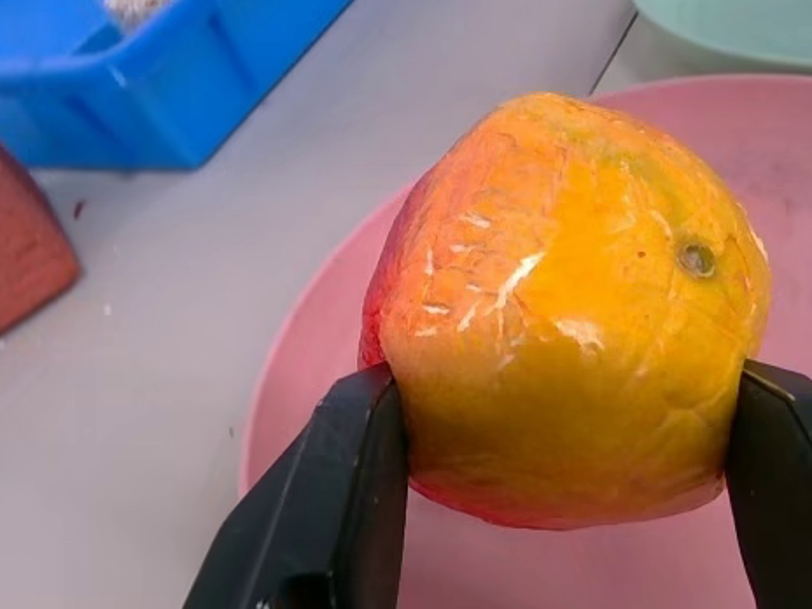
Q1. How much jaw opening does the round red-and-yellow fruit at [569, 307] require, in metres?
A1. It's about 0.05 m across.

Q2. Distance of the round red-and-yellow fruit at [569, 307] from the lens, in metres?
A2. It's about 0.08 m away.

